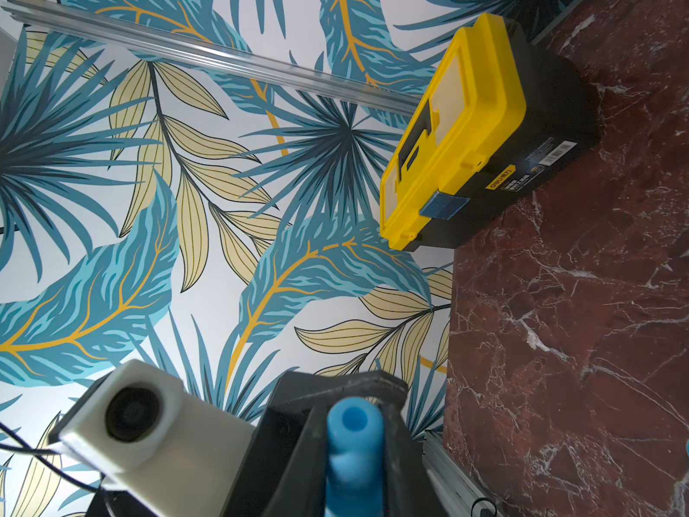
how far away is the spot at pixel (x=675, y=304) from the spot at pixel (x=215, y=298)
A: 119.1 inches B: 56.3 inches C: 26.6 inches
C
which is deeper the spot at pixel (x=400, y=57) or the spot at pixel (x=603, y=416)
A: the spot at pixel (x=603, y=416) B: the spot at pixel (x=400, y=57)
B
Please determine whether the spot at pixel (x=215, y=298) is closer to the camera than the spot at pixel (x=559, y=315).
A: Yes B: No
B
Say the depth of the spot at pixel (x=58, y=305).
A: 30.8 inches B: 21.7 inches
B
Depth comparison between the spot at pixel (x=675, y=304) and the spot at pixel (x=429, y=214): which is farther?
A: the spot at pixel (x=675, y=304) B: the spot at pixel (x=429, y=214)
B
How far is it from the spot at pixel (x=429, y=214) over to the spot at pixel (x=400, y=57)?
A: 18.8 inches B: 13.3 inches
B
